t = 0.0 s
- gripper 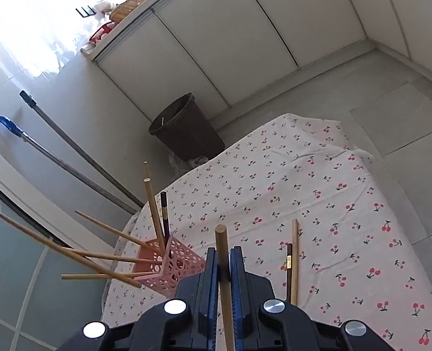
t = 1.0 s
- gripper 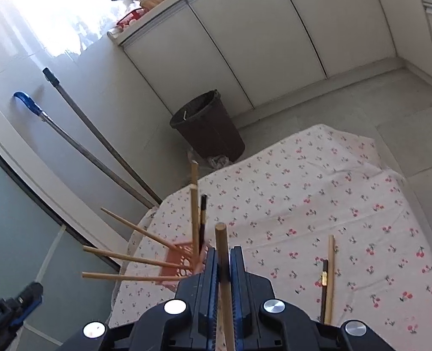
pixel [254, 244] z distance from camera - 17.5 inches
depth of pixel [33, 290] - 8.7 inches
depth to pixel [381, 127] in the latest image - 32.8 inches
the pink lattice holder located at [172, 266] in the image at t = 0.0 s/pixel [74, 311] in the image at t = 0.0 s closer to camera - the pink lattice holder located at [172, 266] in the image at t = 0.0 s
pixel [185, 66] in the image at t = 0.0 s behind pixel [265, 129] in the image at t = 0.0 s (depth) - 22.7 inches
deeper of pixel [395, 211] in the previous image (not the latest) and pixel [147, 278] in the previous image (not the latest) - pixel [395, 211] in the previous image (not the latest)
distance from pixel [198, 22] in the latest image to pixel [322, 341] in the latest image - 48.8 inches
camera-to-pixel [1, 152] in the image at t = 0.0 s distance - 22.9 inches
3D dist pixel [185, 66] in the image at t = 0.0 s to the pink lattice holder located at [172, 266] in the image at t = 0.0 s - 41.8 inches
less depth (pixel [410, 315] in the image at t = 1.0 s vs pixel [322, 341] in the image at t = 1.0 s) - pixel [322, 341] in the image at t = 1.0 s
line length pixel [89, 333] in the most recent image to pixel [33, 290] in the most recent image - 9.8 inches
